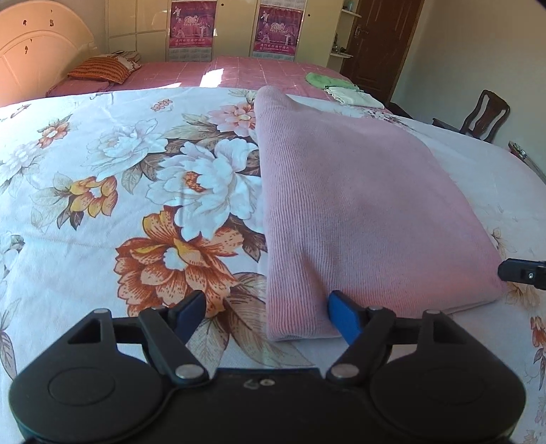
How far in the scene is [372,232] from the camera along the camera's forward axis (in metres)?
0.177

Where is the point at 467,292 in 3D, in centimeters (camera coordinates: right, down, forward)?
(15.6, 5.4, 16.3)

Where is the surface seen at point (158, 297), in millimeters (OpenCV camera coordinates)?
(-73, 48, 152)

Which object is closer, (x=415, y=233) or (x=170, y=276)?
(x=170, y=276)

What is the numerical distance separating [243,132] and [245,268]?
190mm

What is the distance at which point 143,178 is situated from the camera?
0.744 feet

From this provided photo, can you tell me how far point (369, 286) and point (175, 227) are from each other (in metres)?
0.146

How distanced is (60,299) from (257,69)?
1.611m

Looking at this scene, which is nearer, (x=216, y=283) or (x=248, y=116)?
(x=216, y=283)

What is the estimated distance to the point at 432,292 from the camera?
0.514 feet

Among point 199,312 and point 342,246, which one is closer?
point 199,312

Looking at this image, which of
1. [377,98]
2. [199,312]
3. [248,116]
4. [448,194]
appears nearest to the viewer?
[199,312]

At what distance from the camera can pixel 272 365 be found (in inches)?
5.34

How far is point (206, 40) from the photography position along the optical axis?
186.5 cm

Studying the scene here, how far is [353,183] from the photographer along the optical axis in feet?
0.668

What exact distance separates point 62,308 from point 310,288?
165 mm

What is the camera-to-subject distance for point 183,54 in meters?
1.912

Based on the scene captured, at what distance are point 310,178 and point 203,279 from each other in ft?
0.340

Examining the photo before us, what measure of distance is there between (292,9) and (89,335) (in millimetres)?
2571

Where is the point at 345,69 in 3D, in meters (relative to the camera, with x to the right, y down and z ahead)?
(0.833, -1.773, 2.617)

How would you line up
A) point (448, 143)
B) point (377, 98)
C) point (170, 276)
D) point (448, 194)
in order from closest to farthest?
1. point (170, 276)
2. point (448, 194)
3. point (448, 143)
4. point (377, 98)

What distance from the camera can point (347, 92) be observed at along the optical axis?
127.3cm

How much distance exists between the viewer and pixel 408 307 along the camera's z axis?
0.480 feet
